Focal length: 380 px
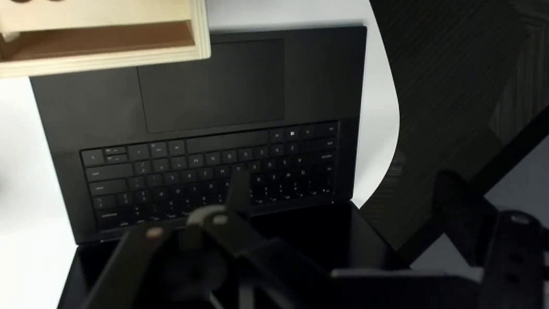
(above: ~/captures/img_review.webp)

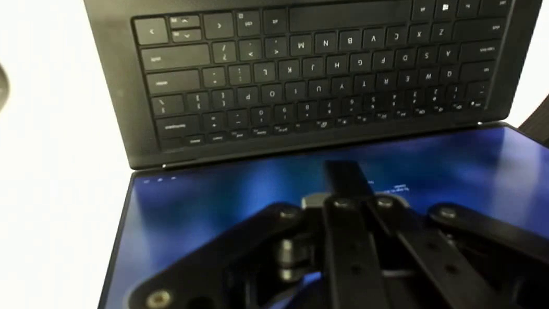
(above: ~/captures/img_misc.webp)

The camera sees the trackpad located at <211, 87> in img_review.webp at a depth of 40.3 centimetres.
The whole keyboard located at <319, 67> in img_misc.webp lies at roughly 29.3 centimetres from the camera.
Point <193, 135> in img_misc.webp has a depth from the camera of 30.1 centimetres.
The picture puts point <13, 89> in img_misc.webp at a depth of 26.3 centimetres.
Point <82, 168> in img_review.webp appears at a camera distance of 40.1 centimetres.
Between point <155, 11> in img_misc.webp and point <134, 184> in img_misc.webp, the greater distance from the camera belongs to point <134, 184> in img_misc.webp.
